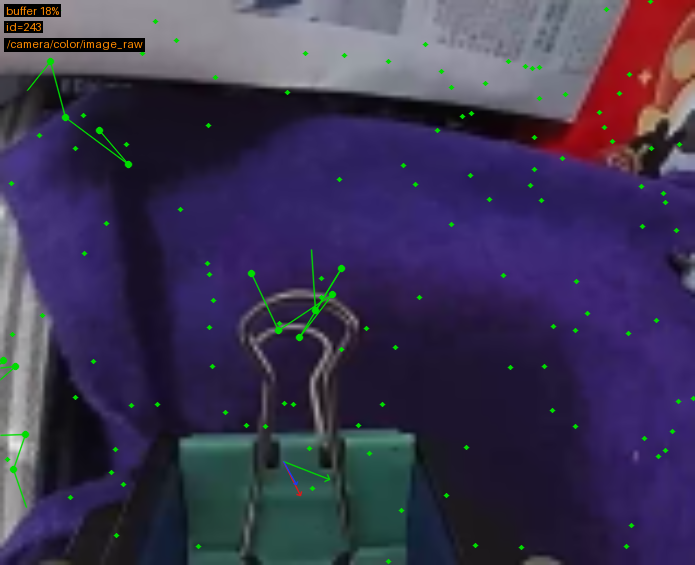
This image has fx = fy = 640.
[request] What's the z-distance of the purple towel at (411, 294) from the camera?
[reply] 22.9 cm.
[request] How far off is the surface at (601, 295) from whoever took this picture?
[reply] 26.7 cm.
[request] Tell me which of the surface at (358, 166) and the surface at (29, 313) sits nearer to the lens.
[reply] The surface at (29, 313).
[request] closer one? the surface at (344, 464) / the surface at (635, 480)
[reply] The surface at (344, 464).
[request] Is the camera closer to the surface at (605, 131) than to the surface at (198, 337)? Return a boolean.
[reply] False
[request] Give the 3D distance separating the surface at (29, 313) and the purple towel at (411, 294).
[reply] 13.0 cm.
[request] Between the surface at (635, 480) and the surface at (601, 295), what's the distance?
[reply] 8.7 cm.
